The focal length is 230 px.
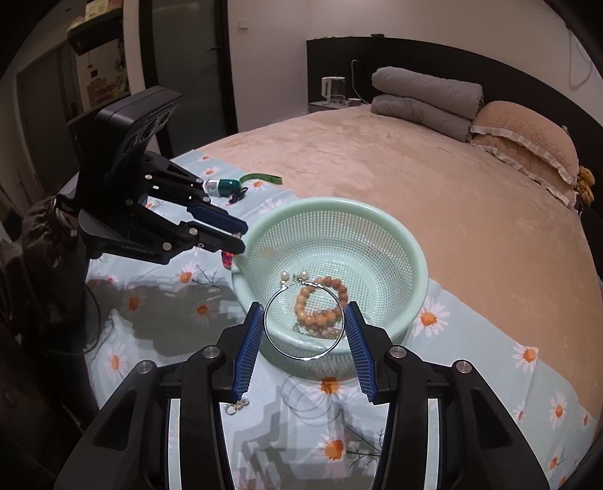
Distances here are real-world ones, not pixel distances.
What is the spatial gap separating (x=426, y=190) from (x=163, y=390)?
0.569 m

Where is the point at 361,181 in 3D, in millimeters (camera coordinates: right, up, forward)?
(135, 153, 488)

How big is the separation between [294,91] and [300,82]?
125 mm

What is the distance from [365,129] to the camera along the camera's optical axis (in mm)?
826

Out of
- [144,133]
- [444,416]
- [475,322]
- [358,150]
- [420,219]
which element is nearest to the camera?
[444,416]

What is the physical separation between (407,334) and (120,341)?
15.19 inches

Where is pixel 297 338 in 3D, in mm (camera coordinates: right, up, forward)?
(-2, -70, 177)

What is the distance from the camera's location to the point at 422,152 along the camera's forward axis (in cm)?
66.2

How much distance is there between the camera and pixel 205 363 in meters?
0.072

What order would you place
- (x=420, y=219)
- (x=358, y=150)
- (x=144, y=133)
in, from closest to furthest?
(x=144, y=133)
(x=420, y=219)
(x=358, y=150)

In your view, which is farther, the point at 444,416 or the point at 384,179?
the point at 384,179

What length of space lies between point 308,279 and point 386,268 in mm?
107

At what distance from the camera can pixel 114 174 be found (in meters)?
0.113

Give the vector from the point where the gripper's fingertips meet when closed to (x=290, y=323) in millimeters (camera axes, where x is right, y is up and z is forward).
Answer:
(-14, -49, 136)

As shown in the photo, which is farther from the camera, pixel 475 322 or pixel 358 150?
pixel 358 150

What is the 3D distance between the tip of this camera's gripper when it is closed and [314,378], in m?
0.134

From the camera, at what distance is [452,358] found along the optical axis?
20.9cm

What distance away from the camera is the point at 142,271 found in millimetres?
325

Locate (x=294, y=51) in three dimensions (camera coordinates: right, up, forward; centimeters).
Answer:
(-6.0, 187.3, 158.1)

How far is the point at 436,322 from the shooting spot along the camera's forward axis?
0.247 metres

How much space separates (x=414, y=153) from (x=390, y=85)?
0.713m

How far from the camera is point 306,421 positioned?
0.185 m

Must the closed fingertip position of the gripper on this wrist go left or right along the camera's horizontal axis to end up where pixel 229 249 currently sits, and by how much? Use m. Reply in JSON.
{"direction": "left", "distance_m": 0.064}

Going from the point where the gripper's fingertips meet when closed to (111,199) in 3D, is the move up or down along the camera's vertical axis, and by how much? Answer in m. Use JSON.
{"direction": "up", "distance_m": 0.076}

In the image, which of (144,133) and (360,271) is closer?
(144,133)

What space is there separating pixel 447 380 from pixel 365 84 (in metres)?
2.017

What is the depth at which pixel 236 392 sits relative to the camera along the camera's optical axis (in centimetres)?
6.6
